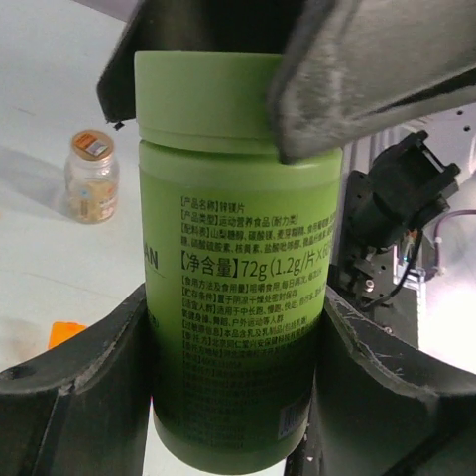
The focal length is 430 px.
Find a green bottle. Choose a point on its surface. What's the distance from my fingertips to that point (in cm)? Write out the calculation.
Where the fingertips would meet: at (239, 293), depth ≈ 14.9 cm
Green bottle: at (241, 269), depth ≈ 9.5 cm
Ahead = object depth - fingertip depth = 9.5 - 14.9 = -5.4 cm
Right of the fingertips ≈ 0.1 cm
Down from the fingertips ≈ -1.2 cm
Straight-line distance = sqrt(ahead^2 + right^2 + down^2) = sqrt((-5.4)^2 + 0.1^2 + (-1.2)^2) = 5.5 cm
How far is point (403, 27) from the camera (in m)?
0.073
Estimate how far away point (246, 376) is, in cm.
10.3
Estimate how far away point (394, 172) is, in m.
0.438
